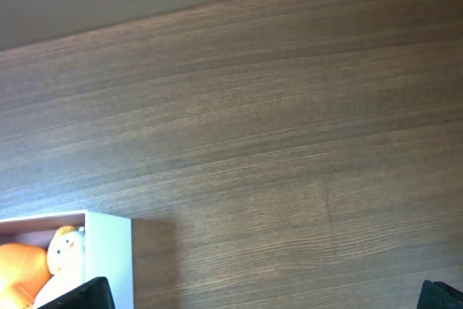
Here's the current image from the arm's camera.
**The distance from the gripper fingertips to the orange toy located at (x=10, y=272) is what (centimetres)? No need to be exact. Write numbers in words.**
thirty-six centimetres

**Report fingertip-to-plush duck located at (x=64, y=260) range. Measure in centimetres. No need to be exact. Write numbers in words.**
thirty-three centimetres

